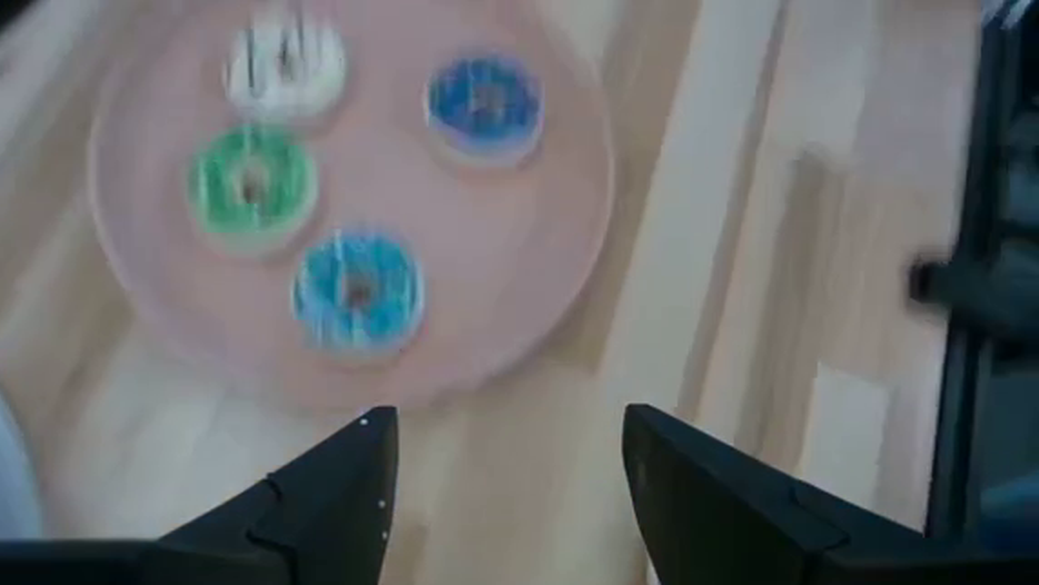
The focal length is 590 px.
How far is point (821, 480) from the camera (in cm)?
23.3
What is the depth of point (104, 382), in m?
0.218
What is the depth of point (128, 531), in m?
0.206
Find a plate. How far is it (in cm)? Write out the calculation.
Location: (558, 273)
Endpoints: (95, 204), (611, 204)
Apparent size = 611 − 95 = 516 px
Physical size ≈ 19.0 cm
Depth = focal length × physical size / apparent size = 590 × 19.0 / 516 = 21.7 cm
